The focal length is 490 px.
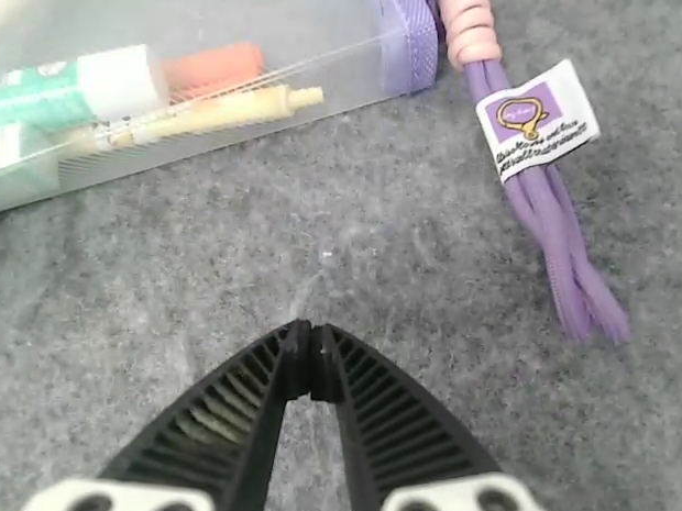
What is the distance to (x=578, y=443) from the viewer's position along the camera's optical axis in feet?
0.47

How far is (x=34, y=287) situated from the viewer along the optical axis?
17.3 cm

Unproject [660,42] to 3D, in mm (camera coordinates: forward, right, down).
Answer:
(183, 119, -80)

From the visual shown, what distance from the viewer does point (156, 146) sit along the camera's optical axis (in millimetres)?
184

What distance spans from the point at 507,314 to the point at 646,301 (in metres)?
0.04

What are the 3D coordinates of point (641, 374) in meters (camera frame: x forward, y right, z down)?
(0.148, 0.090, 0.036)

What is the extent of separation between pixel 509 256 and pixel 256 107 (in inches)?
4.13

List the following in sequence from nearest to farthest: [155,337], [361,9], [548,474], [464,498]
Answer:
[464,498] < [548,474] < [155,337] < [361,9]

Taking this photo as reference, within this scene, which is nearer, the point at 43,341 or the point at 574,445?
the point at 574,445

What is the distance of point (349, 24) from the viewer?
193 millimetres

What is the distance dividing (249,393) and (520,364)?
0.294 feet

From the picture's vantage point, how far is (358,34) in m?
0.19

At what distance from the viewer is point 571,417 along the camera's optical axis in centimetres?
14.6

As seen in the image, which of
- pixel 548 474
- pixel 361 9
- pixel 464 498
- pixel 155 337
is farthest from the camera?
pixel 361 9

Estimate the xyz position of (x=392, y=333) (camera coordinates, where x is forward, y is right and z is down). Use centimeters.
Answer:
(15.8, 1.6, 2.5)

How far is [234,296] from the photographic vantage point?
16.7cm

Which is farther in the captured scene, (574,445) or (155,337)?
(155,337)

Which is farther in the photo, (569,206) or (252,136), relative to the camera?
(252,136)

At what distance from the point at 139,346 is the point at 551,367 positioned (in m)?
0.13

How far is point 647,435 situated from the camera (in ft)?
0.47

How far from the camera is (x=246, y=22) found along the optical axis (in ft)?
0.65

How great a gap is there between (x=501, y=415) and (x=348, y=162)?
0.322 feet

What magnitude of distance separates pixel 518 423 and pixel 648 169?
9.7cm
